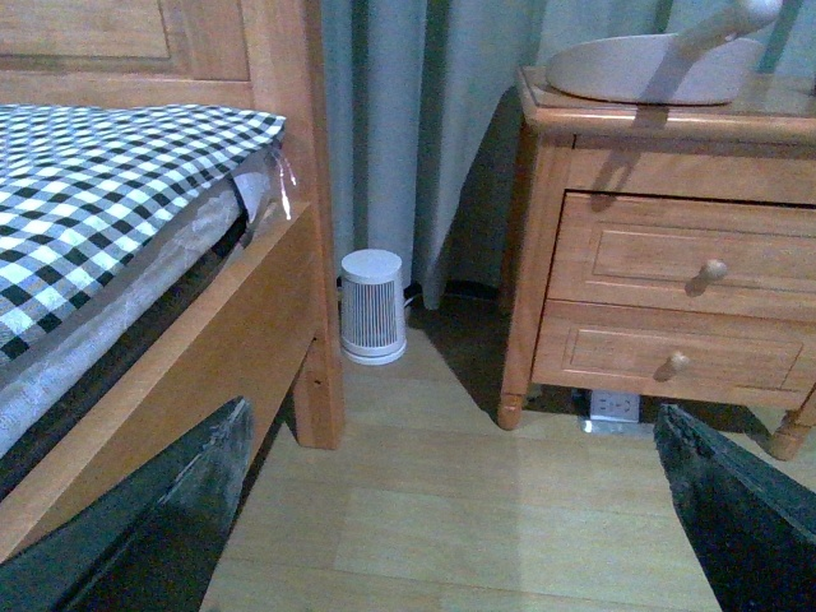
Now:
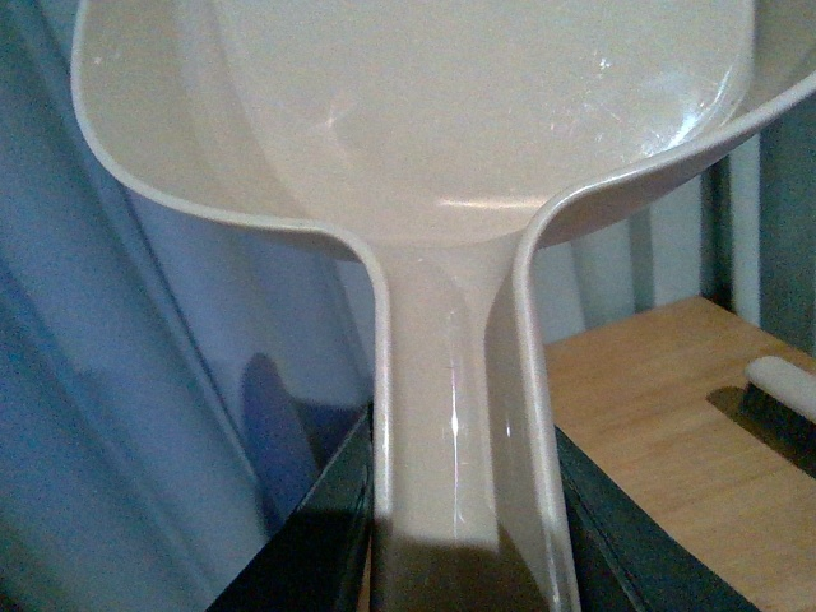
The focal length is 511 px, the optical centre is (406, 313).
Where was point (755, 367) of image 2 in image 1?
out of view
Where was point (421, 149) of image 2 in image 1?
out of view
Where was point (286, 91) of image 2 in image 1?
out of view
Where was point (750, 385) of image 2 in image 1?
out of view
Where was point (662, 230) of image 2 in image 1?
out of view
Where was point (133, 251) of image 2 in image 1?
out of view
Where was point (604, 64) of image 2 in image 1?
out of view
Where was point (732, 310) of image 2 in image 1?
out of view
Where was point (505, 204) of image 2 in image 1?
out of view
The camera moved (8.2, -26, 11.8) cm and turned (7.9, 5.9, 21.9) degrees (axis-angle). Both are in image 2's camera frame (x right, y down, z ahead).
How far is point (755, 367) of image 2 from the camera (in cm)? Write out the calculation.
Same point in image 1: out of view, so can't triangulate
Depth ≈ 45.7 cm
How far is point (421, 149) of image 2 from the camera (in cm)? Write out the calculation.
Same point in image 1: out of view, so can't triangulate
Depth ≈ 17.7 cm
